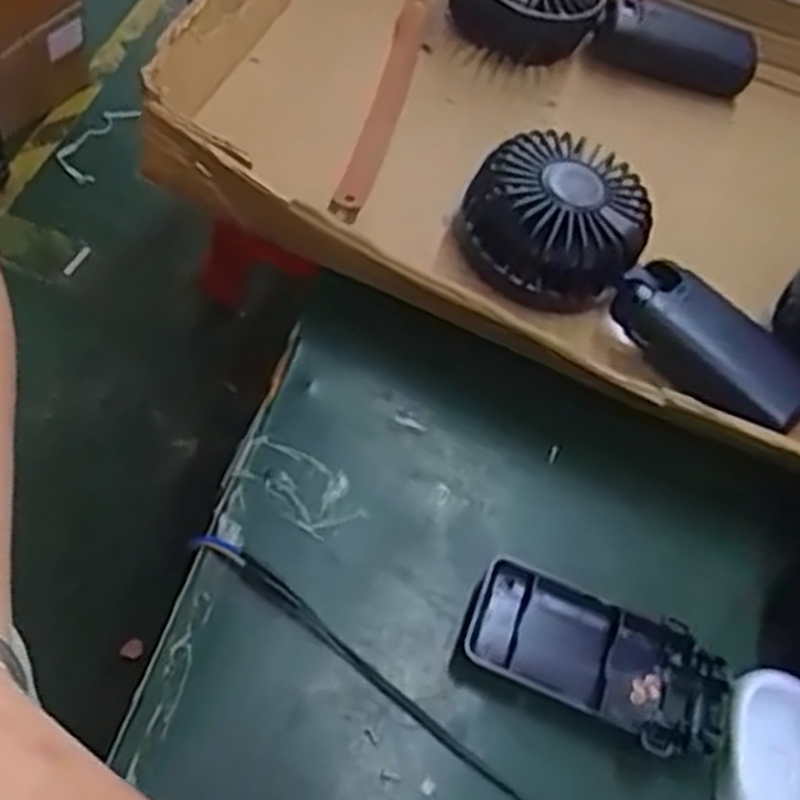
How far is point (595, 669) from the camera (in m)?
0.33
